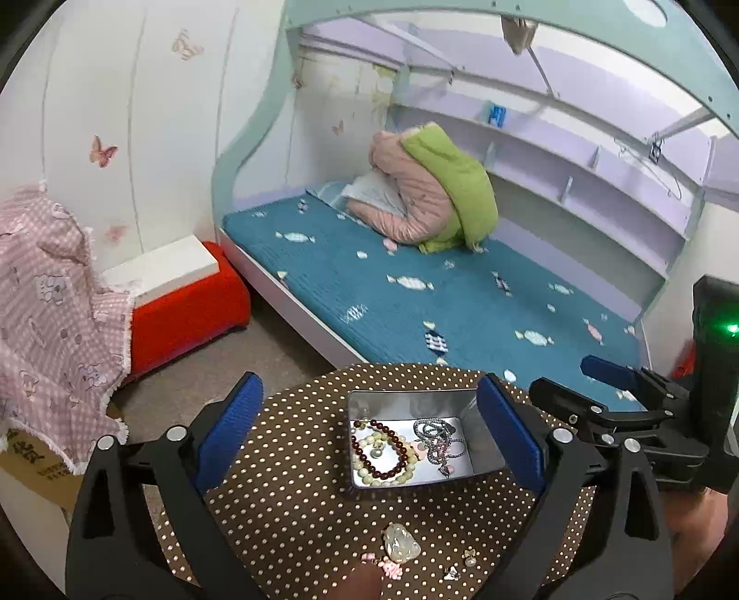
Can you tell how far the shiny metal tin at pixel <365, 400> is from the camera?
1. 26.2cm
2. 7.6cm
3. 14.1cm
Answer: 1
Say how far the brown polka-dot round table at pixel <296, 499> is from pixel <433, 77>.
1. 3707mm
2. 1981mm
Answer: 2
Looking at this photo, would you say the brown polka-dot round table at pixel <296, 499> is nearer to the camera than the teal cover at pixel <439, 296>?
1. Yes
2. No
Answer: 1
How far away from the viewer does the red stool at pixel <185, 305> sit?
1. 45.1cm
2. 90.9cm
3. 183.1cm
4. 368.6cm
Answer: 2
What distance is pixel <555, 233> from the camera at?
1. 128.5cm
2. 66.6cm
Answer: 1
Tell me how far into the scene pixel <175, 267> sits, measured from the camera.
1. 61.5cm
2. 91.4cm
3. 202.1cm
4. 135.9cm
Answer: 2
